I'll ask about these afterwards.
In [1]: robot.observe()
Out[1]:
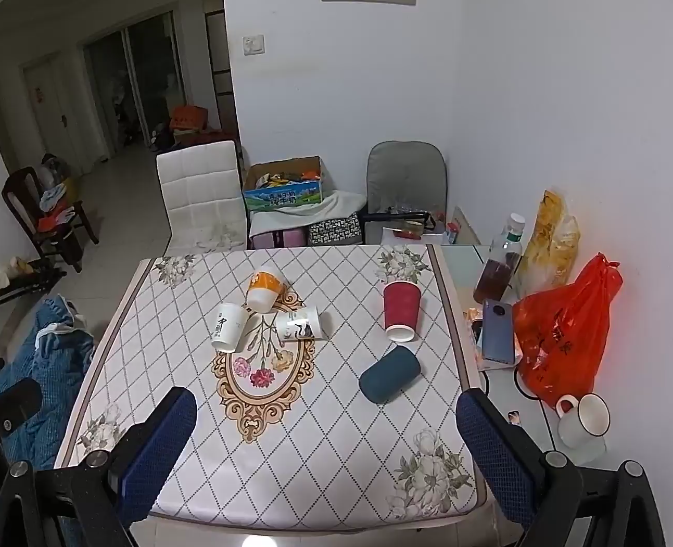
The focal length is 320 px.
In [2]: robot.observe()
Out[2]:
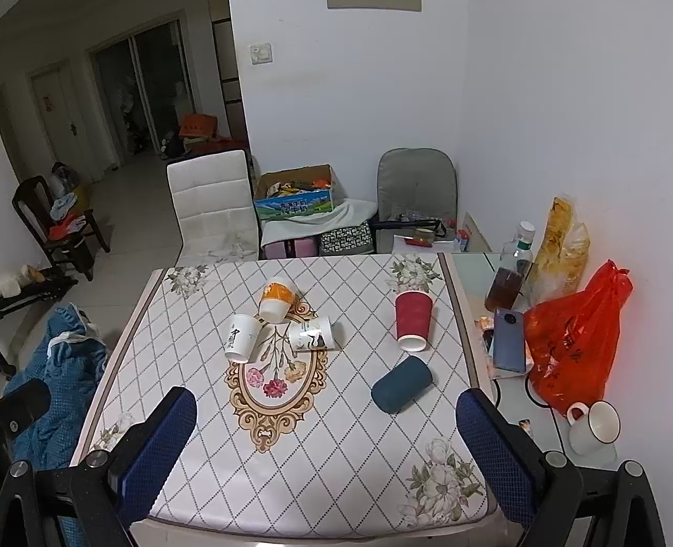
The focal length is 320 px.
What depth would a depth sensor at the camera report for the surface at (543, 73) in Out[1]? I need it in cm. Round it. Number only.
56
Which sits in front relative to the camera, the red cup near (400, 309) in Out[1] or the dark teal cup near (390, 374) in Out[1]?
dark teal cup
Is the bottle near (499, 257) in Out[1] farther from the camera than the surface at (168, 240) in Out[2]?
No.
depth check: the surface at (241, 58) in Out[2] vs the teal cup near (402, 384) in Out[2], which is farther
surface at (241, 58) in Out[2]
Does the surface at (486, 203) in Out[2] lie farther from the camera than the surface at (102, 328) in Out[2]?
No.
